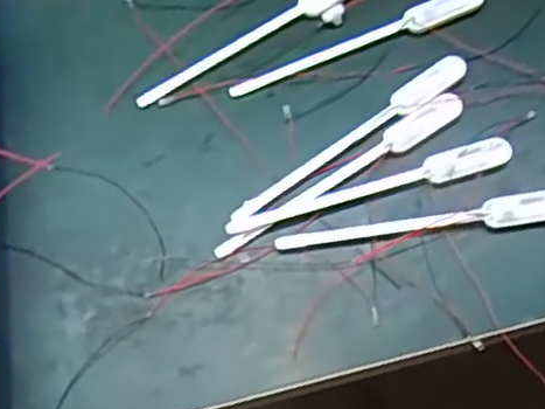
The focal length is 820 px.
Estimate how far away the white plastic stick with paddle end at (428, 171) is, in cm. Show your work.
Opposite edges: (227, 233), (511, 148)
Real size ≈ 14.7 cm
Size in pixels = √((511 - 227)² + (233 - 148)²) = 296 px
Distance = focal length × real size / size in pixels = 820 × 14.7 / 296 = 40.7 cm
